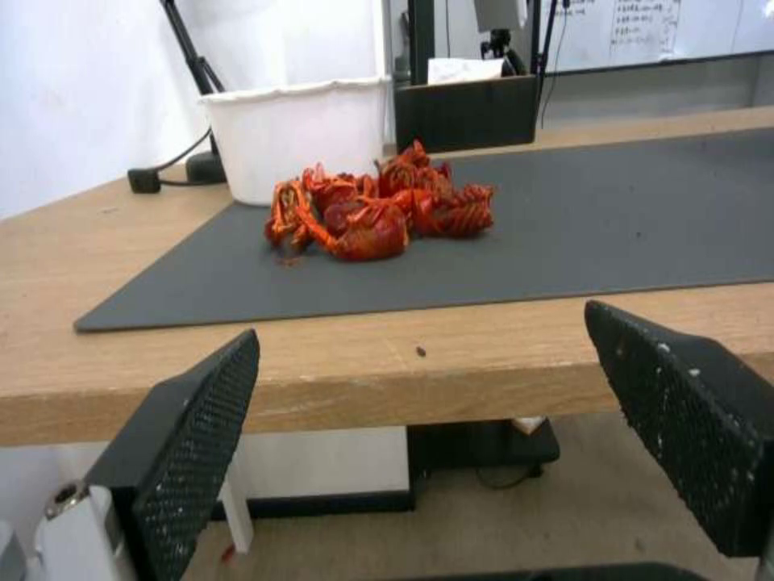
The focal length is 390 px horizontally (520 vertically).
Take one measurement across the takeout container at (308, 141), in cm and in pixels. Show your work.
Real size: about 18.4 cm
Edge pixels: (219, 151), (383, 133)
Size in the image = sqrt((383 - 219)^2 + (151 - 133)^2) = 165 px
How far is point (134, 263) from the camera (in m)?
0.334
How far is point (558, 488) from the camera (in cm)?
109.6
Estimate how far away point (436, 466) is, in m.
1.128
